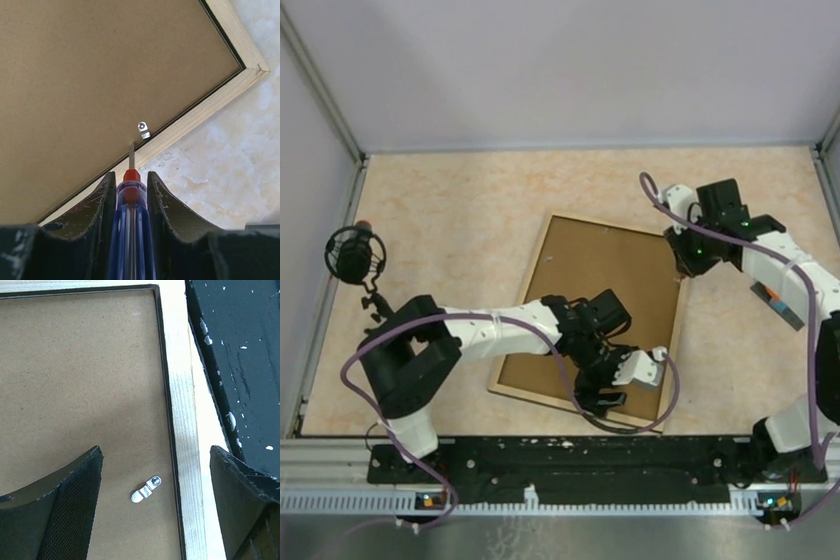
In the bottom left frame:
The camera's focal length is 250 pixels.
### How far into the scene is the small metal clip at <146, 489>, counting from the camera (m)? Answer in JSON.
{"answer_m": 0.171}

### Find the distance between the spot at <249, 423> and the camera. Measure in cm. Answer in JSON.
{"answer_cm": 17.7}

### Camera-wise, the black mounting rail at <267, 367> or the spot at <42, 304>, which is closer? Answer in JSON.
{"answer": "spot at <42, 304>"}

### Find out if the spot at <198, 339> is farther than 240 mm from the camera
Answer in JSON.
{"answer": false}

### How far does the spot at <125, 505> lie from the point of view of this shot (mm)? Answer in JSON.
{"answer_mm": 172}

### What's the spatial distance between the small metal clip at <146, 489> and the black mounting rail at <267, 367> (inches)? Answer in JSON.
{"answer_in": 4.7}

